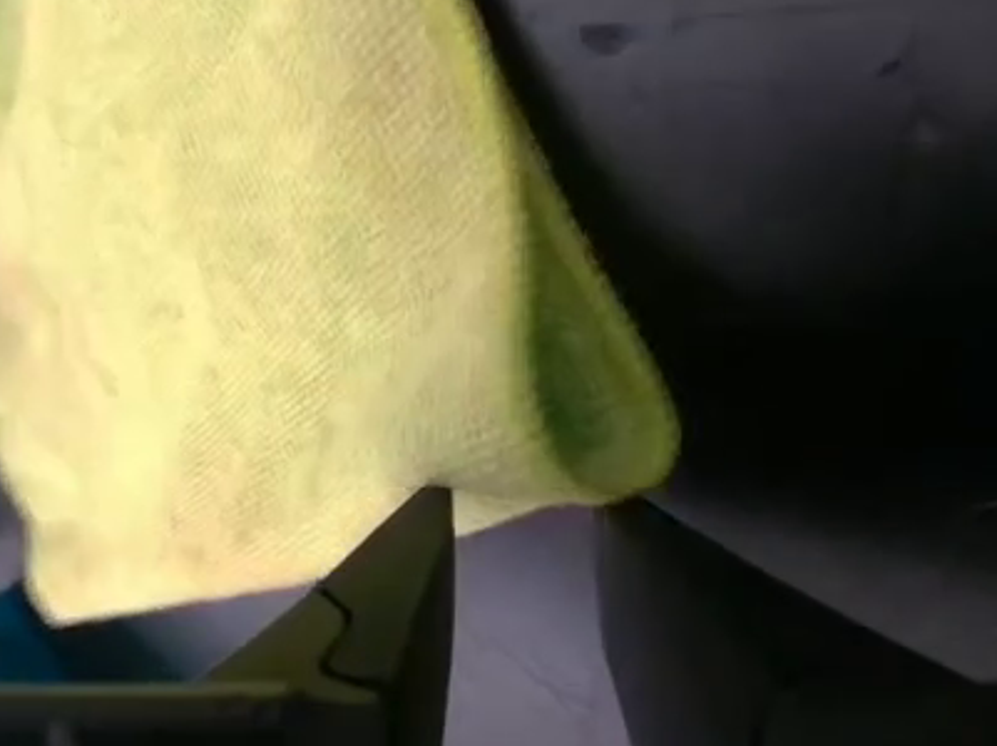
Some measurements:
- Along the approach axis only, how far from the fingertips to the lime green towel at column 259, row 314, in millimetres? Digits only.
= 44
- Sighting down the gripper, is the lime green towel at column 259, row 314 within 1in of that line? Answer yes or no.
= No.
